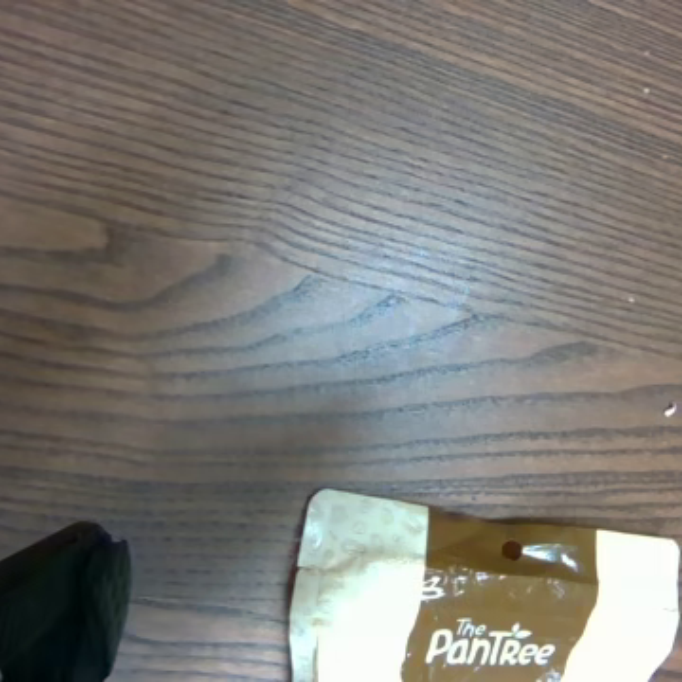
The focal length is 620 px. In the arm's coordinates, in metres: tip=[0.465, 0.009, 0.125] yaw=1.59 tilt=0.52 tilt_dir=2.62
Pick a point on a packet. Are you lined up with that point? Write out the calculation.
Packet: at (444, 597)
Spot straight below the gripper: (306, 432)
Offset right in the picture ≈ 0.046 m
Offset up in the picture ≈ -0.058 m
Picture right, in the arm's axes = (cos(yaw), sin(yaw)) = (cos(1.59), sin(1.59)) = (-0.019, 1.000)
Picture up, in the arm's axes = (-sin(yaw), cos(yaw)) = (-1.000, -0.019)
Move = offset right × picture right + offset up × picture up = 0.046 × (-0.019, 1.000) + (-0.058) × (-1.000, -0.019) = (0.057, 0.047) m
Goal = tip + move = (0.465, 0.009) + (0.057, 0.047) = (0.522, 0.056) m
Distance to move = √(0.057² + 0.047²) = 0.074 m
Lined up (within 0.02 m)? 0.074 ≥ 0.02, so no
